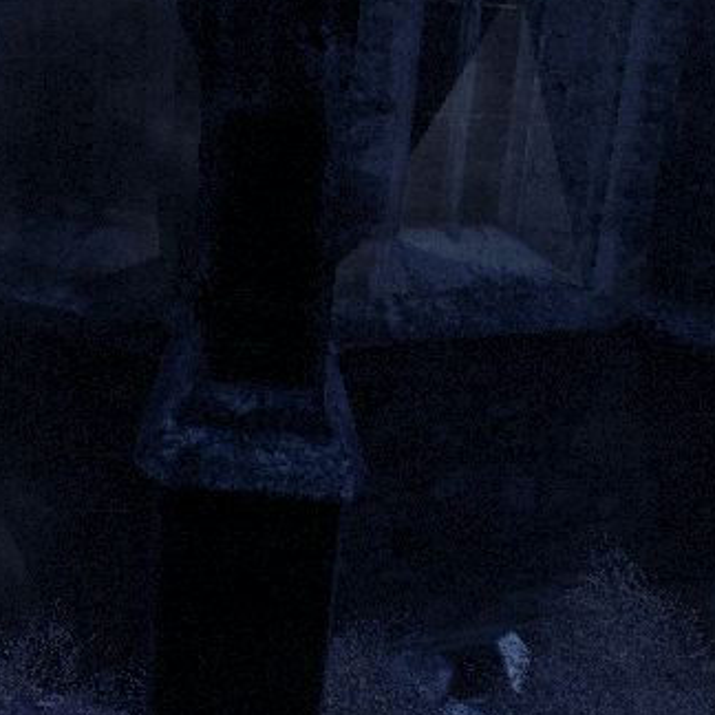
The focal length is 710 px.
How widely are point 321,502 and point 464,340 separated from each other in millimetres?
1845

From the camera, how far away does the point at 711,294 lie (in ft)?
14.5

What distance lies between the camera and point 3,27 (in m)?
3.77

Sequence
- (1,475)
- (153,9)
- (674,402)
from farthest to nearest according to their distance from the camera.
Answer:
(674,402), (1,475), (153,9)

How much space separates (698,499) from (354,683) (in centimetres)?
223

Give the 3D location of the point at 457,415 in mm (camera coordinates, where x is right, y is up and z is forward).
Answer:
(518, -286, 4222)

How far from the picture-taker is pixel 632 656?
478 centimetres

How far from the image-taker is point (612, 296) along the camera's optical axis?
181 inches

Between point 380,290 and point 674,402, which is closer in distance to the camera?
point 380,290

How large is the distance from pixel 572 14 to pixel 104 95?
111 inches

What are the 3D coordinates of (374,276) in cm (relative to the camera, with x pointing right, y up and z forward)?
(7, 46, 392)

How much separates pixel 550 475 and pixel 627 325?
3.31 ft

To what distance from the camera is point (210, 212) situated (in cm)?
229

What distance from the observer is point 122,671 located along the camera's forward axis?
4.20 metres

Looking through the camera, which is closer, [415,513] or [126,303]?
[126,303]

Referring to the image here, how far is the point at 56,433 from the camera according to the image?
3.80 m

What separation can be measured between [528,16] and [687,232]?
156cm

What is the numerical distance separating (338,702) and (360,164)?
9.03 ft

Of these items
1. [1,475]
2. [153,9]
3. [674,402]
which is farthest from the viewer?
[674,402]

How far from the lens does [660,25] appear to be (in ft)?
13.2

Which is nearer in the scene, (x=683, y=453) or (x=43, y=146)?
(x=43, y=146)

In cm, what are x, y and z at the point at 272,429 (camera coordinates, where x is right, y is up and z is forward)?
(-31, -24, 254)

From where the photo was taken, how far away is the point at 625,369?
4.73 metres
